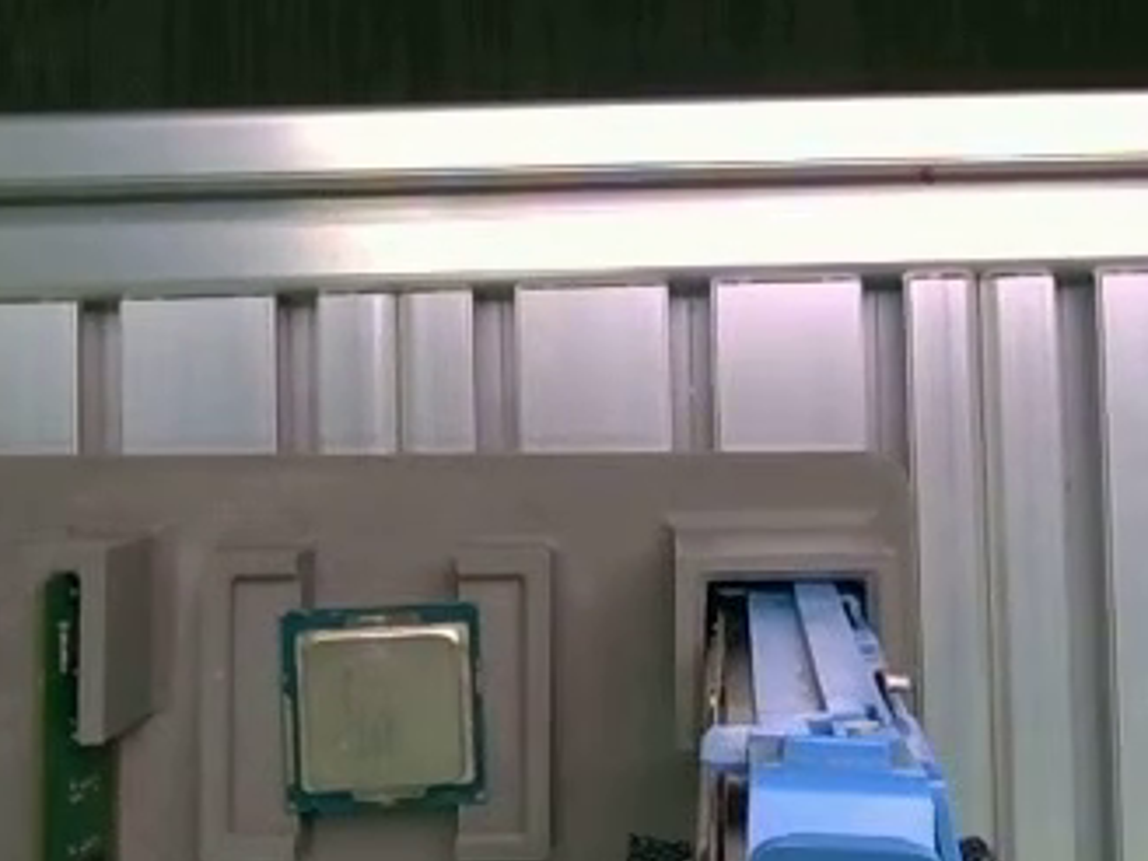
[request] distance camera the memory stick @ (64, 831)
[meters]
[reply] about 0.245 m
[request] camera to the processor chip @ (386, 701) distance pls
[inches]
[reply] about 10.0 in
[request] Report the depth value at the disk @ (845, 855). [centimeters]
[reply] about 12.1 cm
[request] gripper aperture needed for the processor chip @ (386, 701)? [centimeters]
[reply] about 3.8 cm
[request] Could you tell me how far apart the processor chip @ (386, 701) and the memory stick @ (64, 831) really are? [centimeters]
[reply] about 6.0 cm
